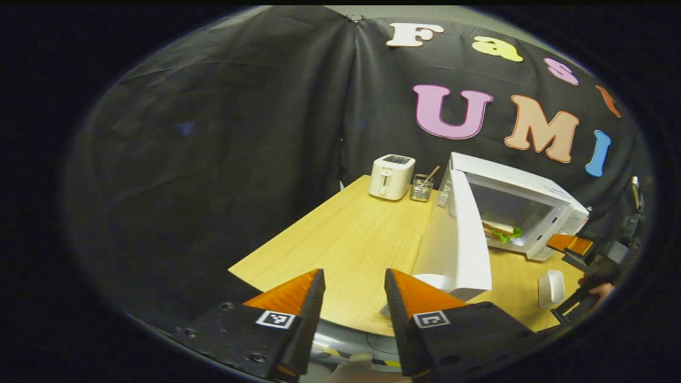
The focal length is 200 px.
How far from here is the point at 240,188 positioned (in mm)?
528

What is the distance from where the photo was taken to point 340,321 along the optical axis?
0.27m

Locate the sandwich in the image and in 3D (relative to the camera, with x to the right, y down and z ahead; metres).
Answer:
[501,232], at (0.416, 0.116, 0.379)

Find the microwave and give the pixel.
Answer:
(536, 202)

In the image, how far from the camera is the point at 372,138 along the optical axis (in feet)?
2.78

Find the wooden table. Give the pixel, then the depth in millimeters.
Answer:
[344,239], 495 millimeters

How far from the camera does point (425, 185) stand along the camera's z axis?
2.279 feet

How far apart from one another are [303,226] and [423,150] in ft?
1.97

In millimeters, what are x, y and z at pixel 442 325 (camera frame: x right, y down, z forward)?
(42, 64, 57)

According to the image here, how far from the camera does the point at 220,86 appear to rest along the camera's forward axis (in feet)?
1.19

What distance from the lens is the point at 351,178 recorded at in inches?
38.05

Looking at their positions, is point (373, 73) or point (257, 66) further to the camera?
point (373, 73)

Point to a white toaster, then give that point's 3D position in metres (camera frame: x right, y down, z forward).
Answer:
(391, 177), at (0.168, -0.054, 0.645)

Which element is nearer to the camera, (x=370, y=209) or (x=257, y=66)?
(x=257, y=66)

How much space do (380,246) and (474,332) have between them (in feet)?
1.44

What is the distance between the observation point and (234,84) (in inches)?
15.37

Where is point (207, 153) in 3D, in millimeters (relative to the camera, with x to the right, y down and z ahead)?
(-333, -111, 406)

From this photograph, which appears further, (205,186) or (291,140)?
(291,140)

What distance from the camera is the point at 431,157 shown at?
2.536 feet

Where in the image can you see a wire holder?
(421, 188)

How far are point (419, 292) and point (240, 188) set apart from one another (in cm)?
55.1

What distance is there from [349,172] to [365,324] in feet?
2.56
